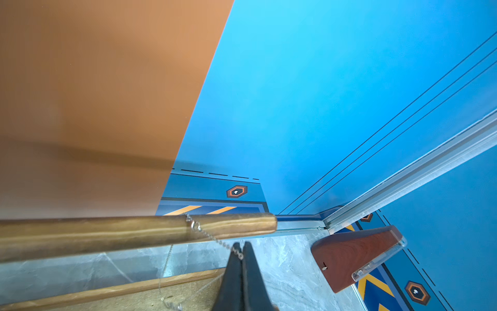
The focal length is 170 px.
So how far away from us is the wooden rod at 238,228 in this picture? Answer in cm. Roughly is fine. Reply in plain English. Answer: Relative to the camera, the wooden rod at 238,228 sits at a depth of 14cm.
